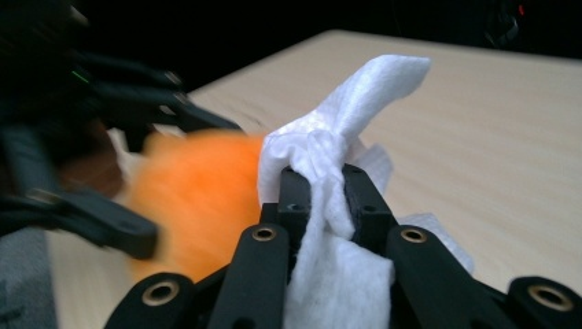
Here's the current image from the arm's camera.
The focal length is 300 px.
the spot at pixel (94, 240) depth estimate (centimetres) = 11.5
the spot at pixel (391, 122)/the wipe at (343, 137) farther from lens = spot at pixel (391, 122)
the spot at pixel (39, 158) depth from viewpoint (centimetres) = 12.9
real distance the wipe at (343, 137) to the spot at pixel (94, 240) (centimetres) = 10.2
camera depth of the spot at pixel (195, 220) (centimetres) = 10.8
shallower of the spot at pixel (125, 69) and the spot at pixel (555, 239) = spot at pixel (125, 69)
